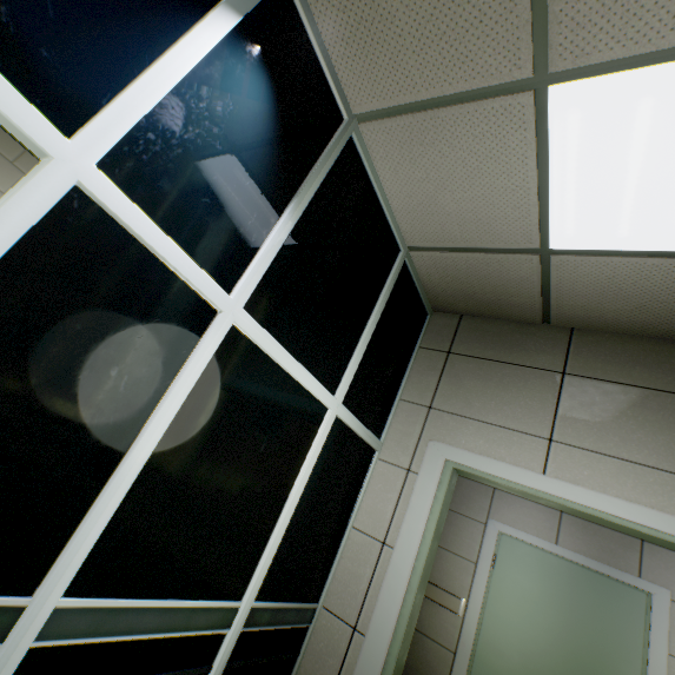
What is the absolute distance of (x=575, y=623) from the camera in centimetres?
421

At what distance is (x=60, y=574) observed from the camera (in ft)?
3.83

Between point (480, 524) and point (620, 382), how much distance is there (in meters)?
3.50

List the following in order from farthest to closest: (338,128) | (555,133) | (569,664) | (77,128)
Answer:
(569,664), (338,128), (555,133), (77,128)

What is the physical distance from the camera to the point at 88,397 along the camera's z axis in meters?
1.17

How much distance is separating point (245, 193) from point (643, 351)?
2.65 m

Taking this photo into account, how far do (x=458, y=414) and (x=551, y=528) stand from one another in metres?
3.26

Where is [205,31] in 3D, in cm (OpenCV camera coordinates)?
(-44, -104, 125)

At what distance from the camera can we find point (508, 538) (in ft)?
16.0

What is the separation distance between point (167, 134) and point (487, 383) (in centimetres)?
249

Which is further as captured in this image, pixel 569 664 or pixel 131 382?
pixel 569 664

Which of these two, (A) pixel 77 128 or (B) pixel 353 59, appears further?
(B) pixel 353 59

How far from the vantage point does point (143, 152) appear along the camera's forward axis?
1.18 metres

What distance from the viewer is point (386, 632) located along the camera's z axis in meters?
2.24

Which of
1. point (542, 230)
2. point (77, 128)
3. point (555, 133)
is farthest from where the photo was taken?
point (542, 230)

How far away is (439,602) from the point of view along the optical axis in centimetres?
483

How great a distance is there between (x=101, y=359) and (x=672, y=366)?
305 cm

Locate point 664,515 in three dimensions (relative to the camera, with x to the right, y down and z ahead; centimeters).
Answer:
(173, 93, 198)

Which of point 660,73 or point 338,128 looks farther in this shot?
point 338,128

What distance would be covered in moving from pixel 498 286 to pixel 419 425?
117 centimetres

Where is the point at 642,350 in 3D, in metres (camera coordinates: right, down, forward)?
(2.01, 0.08, 2.45)

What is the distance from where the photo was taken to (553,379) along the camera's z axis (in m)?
2.59

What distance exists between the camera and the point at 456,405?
9.15 feet
